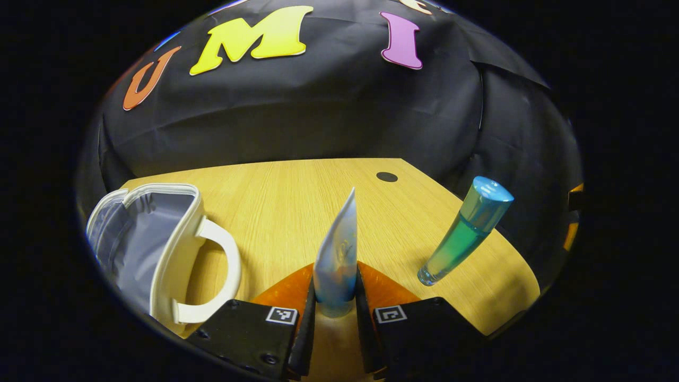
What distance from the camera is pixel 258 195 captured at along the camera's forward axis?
28.5cm

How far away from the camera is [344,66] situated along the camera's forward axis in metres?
0.318

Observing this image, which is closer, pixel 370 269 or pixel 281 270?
pixel 370 269

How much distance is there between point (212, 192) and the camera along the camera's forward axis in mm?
279

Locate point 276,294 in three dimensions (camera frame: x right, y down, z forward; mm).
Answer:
(-39, 73, 83)

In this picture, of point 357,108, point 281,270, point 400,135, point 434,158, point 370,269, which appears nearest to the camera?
point 370,269

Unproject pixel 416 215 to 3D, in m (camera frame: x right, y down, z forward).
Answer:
(0.134, 0.044, 0.265)

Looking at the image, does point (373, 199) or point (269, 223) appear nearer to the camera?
point (269, 223)

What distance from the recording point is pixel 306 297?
0.277ft

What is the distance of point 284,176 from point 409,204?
271mm

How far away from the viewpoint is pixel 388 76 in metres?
0.356

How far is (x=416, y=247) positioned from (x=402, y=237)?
0.026 m

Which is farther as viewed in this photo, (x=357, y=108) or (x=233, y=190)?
(x=357, y=108)

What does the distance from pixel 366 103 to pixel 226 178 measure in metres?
0.422

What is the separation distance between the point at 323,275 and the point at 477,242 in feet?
0.388

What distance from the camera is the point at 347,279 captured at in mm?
100

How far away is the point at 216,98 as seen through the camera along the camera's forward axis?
0.273 meters

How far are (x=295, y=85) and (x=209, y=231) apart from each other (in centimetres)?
39.5

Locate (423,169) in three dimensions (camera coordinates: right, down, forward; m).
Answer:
(0.331, -0.104, 0.590)

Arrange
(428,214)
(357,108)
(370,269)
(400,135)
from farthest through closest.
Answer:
(400,135) > (357,108) > (428,214) > (370,269)

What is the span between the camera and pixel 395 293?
8.4 cm

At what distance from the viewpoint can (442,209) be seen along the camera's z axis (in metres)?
0.282

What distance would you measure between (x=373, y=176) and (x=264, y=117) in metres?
0.319
